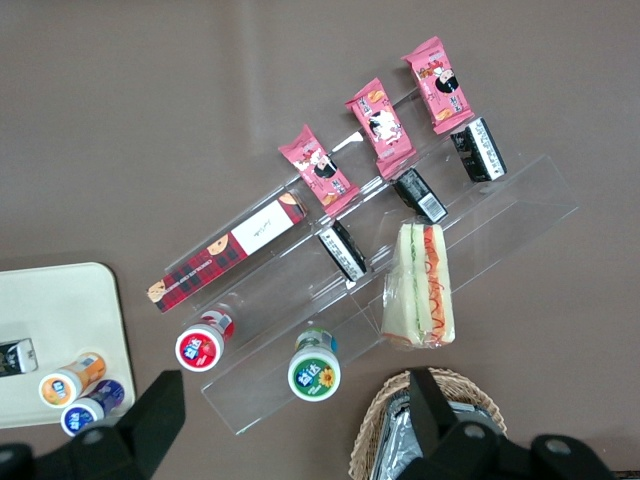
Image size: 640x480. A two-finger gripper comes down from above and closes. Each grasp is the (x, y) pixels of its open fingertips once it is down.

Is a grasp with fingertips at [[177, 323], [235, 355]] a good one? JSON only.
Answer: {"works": true}

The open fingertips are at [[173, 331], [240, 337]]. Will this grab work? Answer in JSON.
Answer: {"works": true}

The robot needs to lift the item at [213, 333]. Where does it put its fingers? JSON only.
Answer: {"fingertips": [[183, 321], [229, 358]]}

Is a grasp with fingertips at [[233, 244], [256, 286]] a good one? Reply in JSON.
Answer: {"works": false, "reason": "finger_hits_object"}

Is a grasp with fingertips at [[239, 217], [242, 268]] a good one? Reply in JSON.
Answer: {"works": true}

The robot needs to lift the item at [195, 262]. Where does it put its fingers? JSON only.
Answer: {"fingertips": [[217, 233], [243, 268]]}

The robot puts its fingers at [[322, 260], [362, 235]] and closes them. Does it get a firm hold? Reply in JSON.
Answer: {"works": true}

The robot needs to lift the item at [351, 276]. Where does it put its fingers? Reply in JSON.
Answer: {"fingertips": [[326, 260], [360, 237]]}

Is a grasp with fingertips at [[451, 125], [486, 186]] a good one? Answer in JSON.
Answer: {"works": true}

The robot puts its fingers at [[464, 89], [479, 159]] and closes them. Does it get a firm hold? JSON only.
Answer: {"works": false, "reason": "finger_hits_object"}

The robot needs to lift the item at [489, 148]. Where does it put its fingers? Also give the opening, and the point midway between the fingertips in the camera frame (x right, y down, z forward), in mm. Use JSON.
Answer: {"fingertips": [[472, 117], [479, 187]], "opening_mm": 88, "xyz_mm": [192, -111, 488]}

